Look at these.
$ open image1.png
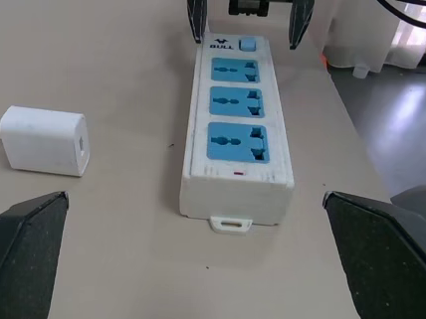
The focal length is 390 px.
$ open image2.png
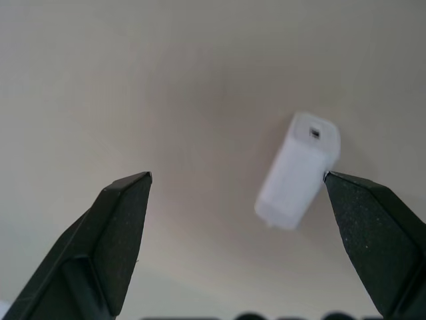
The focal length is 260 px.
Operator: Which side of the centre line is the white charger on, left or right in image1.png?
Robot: left
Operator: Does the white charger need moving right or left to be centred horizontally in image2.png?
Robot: left
